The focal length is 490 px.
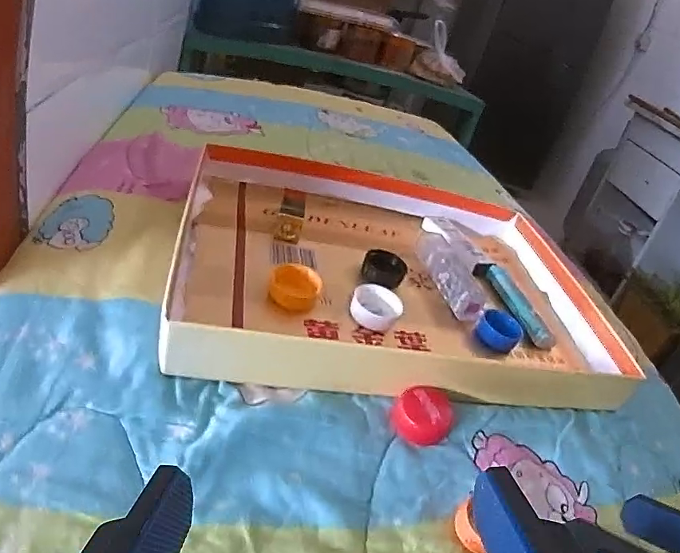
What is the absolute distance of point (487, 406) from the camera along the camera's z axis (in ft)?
0.86

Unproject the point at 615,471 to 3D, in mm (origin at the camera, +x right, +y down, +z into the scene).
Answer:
(169, 112, 248)

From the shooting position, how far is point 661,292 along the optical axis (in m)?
1.32

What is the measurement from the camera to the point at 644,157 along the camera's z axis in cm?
138.6

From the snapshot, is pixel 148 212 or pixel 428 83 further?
pixel 428 83

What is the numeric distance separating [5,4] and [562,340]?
1.414ft

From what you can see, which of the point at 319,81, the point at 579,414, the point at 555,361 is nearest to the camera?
the point at 579,414

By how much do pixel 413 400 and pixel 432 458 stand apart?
3.0cm

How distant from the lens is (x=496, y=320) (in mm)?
325

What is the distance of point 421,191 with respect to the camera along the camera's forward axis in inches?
17.23

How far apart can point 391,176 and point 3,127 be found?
0.40 metres

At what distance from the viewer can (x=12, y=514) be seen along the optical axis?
0.14 meters

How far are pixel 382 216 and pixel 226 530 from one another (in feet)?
1.02

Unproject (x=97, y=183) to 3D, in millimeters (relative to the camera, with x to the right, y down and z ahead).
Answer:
(-192, -79, 356)

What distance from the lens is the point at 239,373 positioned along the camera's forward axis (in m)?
0.22

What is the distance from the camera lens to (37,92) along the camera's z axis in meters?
0.27

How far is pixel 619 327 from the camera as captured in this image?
1.334 feet

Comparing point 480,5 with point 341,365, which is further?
point 480,5

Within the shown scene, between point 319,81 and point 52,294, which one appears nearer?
point 52,294

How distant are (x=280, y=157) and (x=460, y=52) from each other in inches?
85.18

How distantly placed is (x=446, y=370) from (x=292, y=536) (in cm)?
11.5

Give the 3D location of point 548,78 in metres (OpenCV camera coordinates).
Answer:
(1.028, -1.015, 2.174)

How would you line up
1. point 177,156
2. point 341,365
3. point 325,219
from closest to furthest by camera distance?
point 341,365 → point 325,219 → point 177,156
